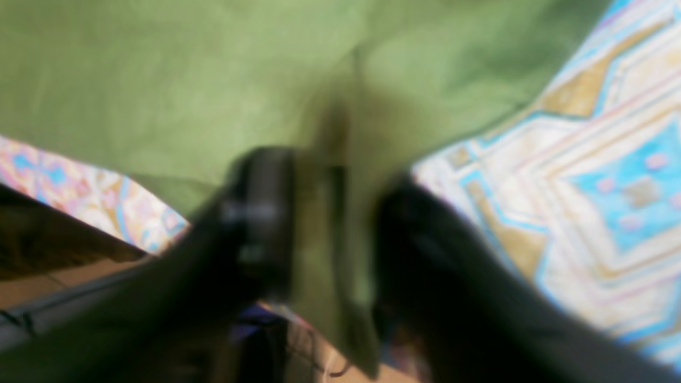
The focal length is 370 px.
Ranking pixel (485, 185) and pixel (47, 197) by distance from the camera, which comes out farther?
Pixel (47, 197).
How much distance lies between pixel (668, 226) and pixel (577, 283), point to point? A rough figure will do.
3 centimetres.
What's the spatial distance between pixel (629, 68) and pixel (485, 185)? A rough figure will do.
5 centimetres.
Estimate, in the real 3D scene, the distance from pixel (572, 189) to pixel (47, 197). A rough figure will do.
29 centimetres.
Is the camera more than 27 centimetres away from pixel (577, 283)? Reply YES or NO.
NO.
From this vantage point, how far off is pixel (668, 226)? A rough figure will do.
11 centimetres.
